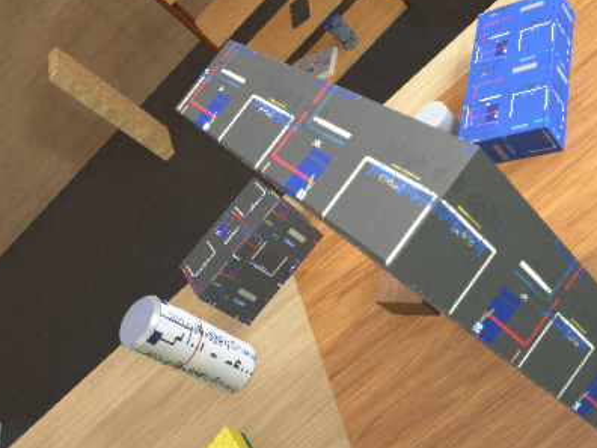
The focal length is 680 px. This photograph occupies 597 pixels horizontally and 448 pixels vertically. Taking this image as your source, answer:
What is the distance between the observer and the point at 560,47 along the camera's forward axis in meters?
0.604

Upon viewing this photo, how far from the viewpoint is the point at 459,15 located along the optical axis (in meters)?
2.096

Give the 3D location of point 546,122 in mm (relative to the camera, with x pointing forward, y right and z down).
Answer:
(557, 209, -85)

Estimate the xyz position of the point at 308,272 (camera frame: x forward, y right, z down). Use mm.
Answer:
(723, 11, 50)

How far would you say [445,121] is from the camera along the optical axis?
656 millimetres

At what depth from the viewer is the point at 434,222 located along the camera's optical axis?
0.753 feet

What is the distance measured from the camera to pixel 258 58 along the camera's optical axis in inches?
14.12

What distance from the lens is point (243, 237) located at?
0.698 meters

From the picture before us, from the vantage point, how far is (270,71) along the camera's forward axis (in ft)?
1.126

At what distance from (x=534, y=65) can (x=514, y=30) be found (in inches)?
2.28

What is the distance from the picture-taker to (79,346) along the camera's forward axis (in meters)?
2.614
